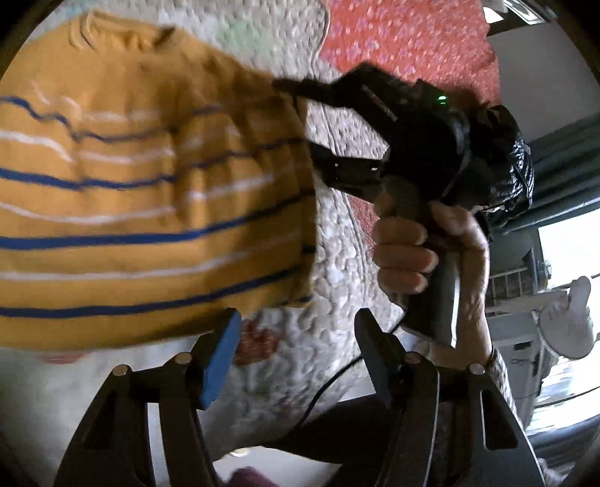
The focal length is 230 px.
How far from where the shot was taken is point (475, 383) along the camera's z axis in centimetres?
5.4

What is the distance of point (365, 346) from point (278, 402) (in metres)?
0.129

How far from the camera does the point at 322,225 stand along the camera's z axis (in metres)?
0.227

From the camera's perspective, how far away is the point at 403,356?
0.075 m

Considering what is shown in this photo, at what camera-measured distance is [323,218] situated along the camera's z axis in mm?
230

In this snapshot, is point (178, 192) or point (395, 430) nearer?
point (395, 430)

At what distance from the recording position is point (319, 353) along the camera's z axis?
0.210 m

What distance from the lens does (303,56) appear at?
0.265 m

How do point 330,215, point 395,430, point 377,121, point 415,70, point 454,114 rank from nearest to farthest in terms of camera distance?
1. point 395,430
2. point 454,114
3. point 377,121
4. point 330,215
5. point 415,70

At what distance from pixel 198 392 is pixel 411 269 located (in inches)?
4.35

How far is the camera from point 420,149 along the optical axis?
9.1 cm

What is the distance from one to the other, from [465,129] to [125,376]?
0.589 feet

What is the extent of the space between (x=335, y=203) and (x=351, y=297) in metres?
0.105

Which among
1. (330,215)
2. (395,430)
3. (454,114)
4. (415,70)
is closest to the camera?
(395,430)

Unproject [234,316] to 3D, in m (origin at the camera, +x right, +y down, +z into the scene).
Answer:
(-0.033, 0.033, 0.111)

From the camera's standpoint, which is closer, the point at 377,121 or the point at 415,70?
the point at 377,121

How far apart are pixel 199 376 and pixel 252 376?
0.111m

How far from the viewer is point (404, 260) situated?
4.39 inches

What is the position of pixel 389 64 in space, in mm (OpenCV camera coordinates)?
(210, -431, 370)

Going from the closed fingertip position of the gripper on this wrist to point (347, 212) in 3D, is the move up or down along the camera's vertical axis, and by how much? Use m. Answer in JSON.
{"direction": "up", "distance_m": 0.080}

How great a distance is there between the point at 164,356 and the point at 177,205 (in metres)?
0.097

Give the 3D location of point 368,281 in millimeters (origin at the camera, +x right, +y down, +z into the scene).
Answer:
(85, 37, 274)

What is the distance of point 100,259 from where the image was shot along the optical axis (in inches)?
3.55

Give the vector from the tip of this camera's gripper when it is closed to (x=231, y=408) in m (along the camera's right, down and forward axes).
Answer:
(-0.052, 0.088, 0.014)

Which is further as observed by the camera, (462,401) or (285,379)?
(285,379)

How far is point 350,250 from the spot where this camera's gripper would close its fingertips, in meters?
0.142

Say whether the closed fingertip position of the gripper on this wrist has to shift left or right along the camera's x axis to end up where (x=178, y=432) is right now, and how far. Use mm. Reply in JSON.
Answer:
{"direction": "left", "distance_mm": 32}
